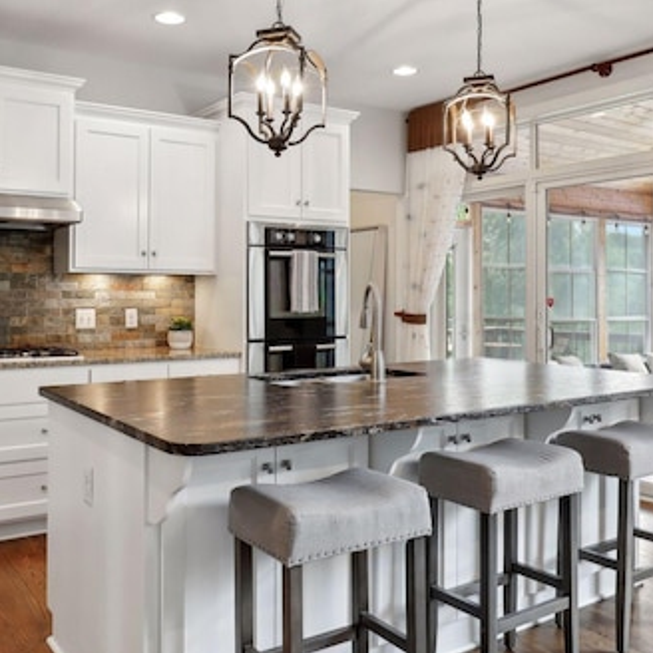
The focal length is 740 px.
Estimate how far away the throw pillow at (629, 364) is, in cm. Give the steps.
Endpoints: (608, 358), (648, 365)
True size ≈ 25.1 cm
Apparent size = √((648 − 608)² + (365 − 358)²) = 41 px
Distance from the camera = focal length × true size / apparent size = 740 × 25.1 / 41 = 453.0 cm
